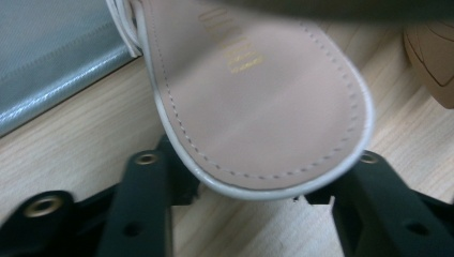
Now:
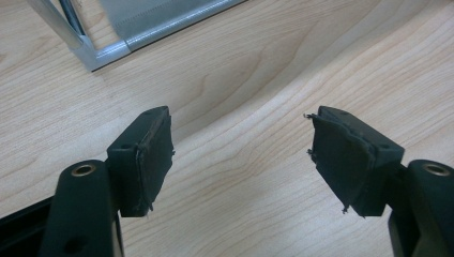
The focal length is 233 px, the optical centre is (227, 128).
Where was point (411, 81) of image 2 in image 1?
hidden
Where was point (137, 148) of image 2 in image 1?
on the gripper
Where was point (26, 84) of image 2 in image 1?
out of view
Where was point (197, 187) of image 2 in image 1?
out of view
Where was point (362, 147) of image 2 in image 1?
on the gripper
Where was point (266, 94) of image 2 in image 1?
hidden
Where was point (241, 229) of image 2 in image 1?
out of view
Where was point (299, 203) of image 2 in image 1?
out of view
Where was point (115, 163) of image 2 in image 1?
on the gripper
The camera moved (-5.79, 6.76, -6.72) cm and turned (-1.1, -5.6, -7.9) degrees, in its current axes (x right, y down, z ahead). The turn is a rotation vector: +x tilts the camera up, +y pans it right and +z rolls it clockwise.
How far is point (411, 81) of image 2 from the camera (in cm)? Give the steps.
In image 1: hidden, so can't triangulate
Depth ≈ 18.3 cm
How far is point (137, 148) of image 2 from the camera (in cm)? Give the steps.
In image 1: it moves with the camera, so can't triangulate
Depth ≈ 7.4 cm
